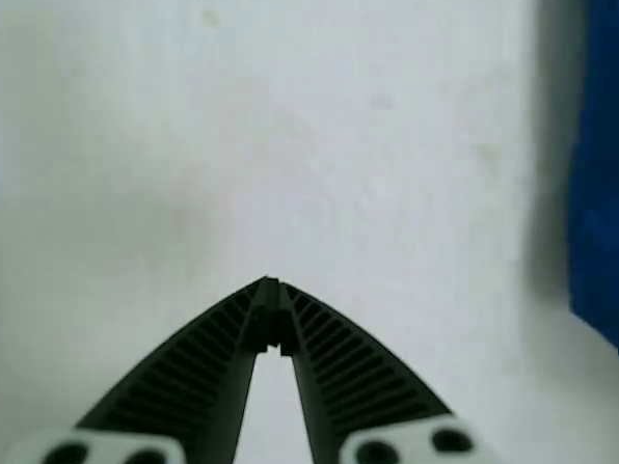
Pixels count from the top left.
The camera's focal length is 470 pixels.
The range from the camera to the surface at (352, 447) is 0.073 meters.
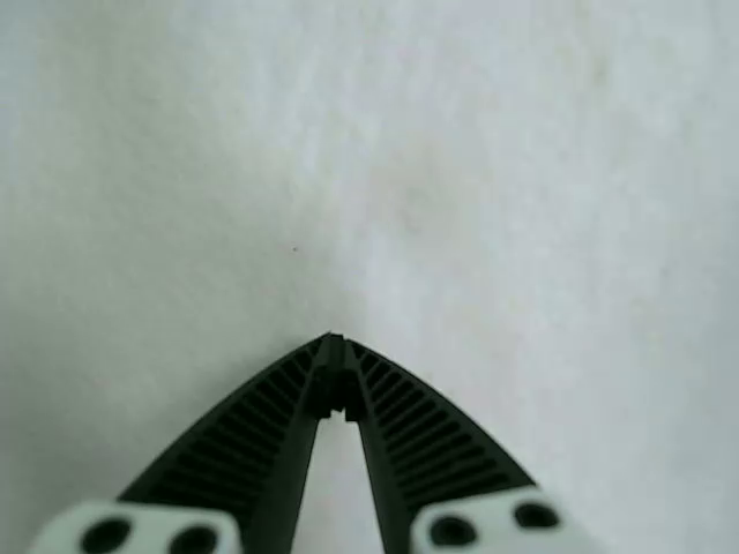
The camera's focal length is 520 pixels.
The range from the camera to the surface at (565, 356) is 0.128 meters.
